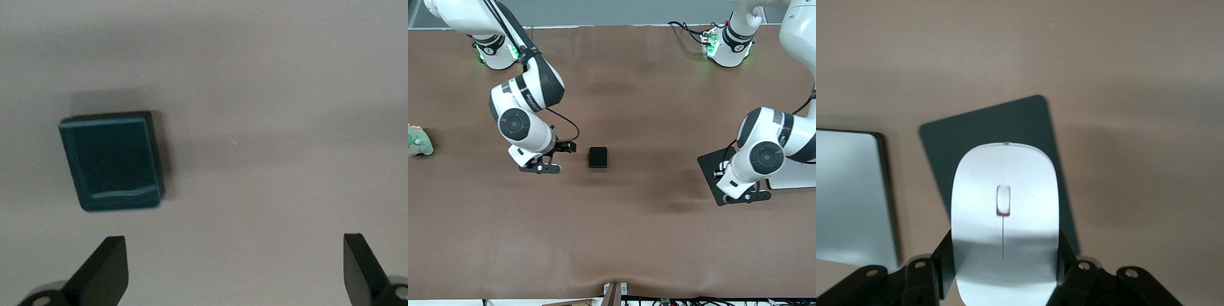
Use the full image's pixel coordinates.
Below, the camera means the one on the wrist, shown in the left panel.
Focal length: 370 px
Wider than 5.4 centimetres? I mean the phone at [112, 162]. Yep.
I'd like the distance from the camera to the phone at [112, 162]. [centimeters] 29.5 centimetres.
